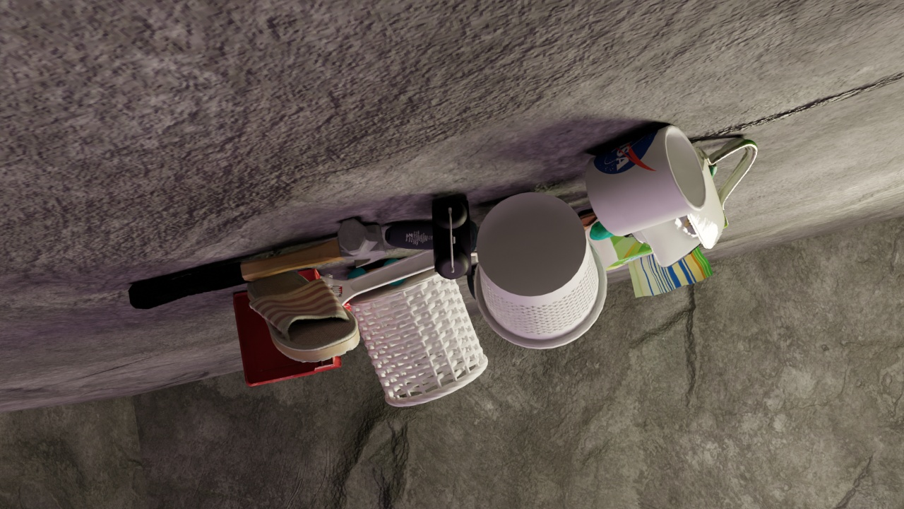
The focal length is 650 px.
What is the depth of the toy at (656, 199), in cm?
90.8
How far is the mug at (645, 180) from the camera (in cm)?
68.8
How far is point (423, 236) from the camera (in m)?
0.82
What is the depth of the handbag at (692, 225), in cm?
78.3
